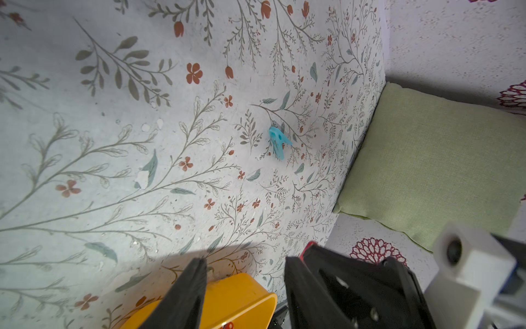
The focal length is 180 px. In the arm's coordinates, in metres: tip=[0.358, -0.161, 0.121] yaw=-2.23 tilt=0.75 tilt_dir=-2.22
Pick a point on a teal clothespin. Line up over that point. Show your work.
Teal clothespin: at (277, 142)
Where the gripper would land: (164, 177)
Offset right in the image ~ 0.157 m
Offset up in the image ~ -0.006 m (measured in the arm's xy plane; from this camera angle, the point appears above the landing spot)
Image right, in the arm's axes = (cos(yaw), sin(yaw)) = (cos(-2.23), sin(-2.23)) = (-0.612, -0.790)
Image up, in the arm's axes = (-sin(yaw), cos(yaw)) = (0.790, -0.612)
Move = offset right * image right + offset up * image up = 0.157 * (-0.612, -0.790) + (-0.006) * (0.790, -0.612) = (-0.101, -0.120) m
New position = tip + move = (0.358, -0.161) + (-0.101, -0.120) = (0.257, -0.281) m
Length of the move = sqrt((-0.101)**2 + (-0.120)**2) = 0.157 m
Lined up already (within 0.02 m)? 0.157 >= 0.02, so no
